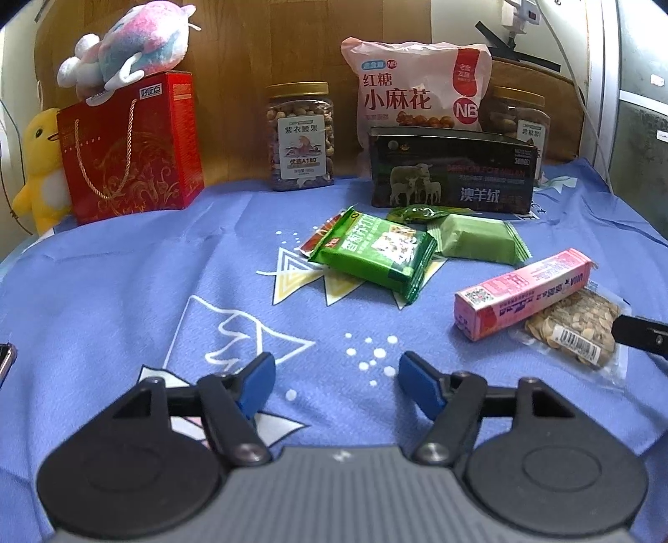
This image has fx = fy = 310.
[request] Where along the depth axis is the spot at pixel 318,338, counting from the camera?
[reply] 17.7 centimeters
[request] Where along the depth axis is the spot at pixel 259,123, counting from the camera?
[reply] 44.2 centimeters
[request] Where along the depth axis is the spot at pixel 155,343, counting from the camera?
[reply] 16.8 centimeters
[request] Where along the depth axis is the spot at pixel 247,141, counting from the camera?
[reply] 45.6 centimeters
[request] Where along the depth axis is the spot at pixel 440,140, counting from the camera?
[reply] 29.9 centimeters
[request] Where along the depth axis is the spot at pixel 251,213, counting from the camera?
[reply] 33.2 centimeters
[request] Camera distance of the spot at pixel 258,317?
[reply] 18.7 centimeters
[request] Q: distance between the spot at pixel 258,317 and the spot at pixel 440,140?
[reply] 26.2 centimeters
